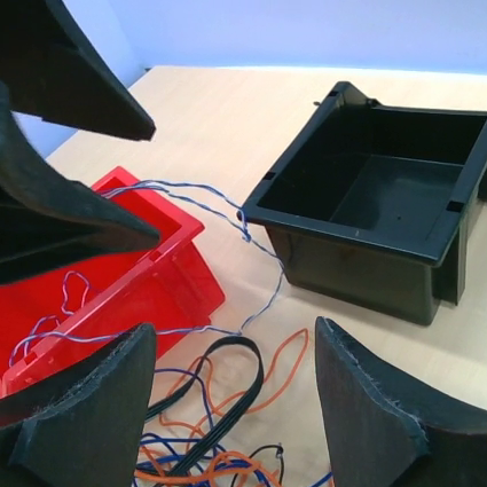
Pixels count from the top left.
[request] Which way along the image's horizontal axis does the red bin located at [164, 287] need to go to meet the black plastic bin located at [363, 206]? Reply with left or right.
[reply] right
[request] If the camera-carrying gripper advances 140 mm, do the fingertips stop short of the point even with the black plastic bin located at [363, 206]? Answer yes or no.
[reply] yes
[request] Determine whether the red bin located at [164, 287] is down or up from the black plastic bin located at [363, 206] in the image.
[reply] down
